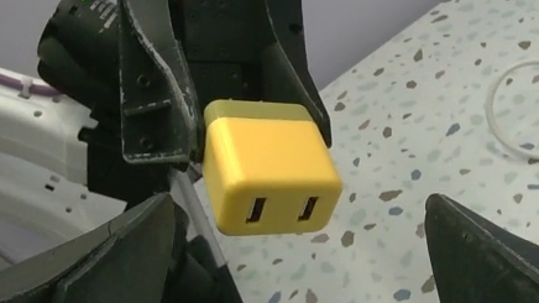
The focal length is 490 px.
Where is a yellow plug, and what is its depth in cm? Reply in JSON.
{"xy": [270, 172], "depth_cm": 14.8}
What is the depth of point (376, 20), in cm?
80.8
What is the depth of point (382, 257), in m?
0.473
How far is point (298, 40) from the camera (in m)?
0.231
